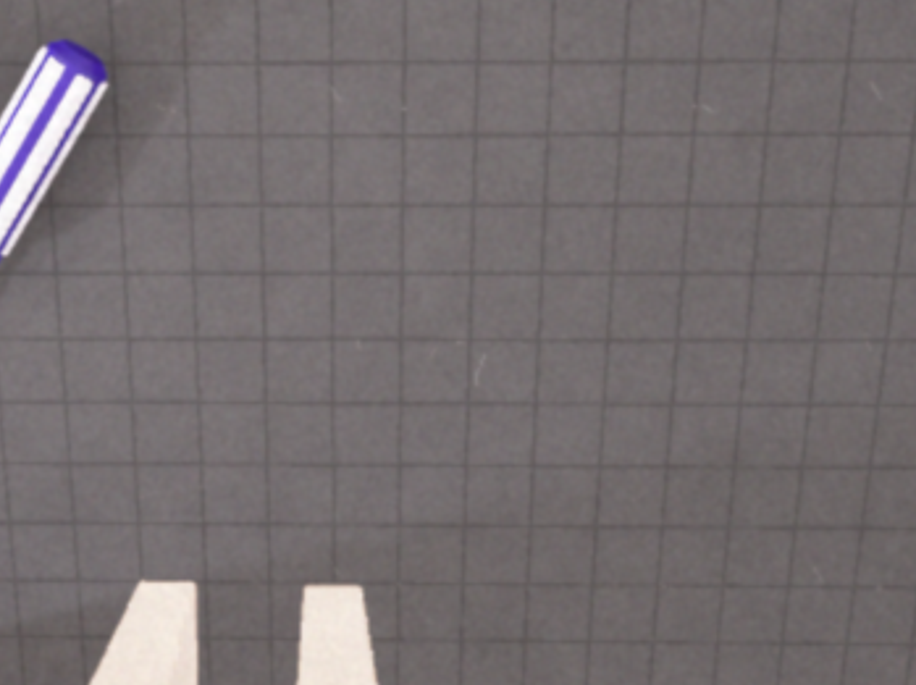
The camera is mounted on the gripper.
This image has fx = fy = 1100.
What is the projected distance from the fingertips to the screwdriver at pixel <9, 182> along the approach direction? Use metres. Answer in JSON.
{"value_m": 0.202}
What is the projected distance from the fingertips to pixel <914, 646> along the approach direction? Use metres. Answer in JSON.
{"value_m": 0.223}
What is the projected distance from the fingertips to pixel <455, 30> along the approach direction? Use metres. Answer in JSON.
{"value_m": 0.219}
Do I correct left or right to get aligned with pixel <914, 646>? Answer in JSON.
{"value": "right"}
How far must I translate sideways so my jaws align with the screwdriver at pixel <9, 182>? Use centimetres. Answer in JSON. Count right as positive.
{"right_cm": -8.8}
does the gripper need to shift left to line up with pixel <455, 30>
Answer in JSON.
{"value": false}
